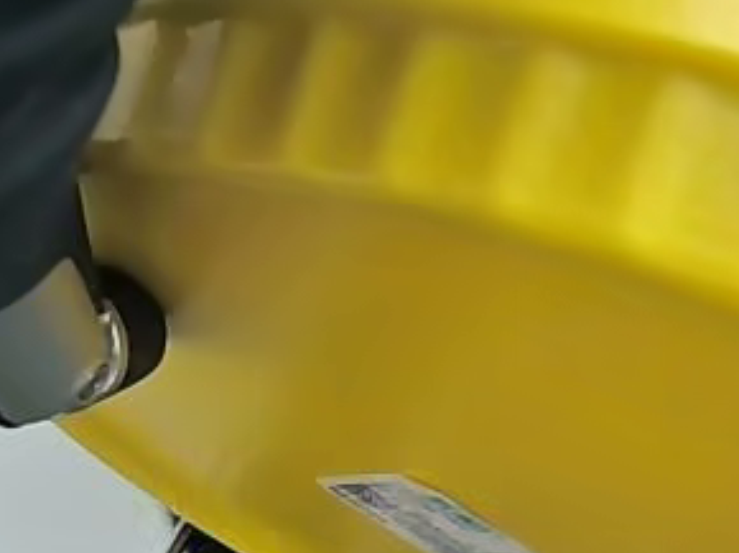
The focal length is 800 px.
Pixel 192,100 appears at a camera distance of eighty-one millimetres.
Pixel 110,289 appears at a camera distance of one hundred thirty-four millimetres.
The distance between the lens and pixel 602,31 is sixty-four millimetres.
